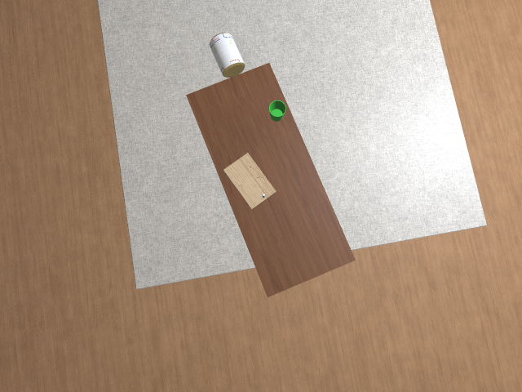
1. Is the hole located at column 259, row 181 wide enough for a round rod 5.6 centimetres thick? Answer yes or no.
No.
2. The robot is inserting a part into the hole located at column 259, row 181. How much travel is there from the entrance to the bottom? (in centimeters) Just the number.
0.5
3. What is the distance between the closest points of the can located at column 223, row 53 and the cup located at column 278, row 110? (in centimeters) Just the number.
14.4
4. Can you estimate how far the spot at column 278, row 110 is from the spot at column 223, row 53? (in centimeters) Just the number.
23.0
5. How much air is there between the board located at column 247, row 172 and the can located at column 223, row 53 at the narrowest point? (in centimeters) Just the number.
24.2
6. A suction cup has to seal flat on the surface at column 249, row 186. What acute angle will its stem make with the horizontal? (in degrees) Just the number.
90
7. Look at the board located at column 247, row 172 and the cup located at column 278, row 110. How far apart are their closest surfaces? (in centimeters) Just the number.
12.7
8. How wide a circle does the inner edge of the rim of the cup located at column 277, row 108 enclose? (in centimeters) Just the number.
4.7
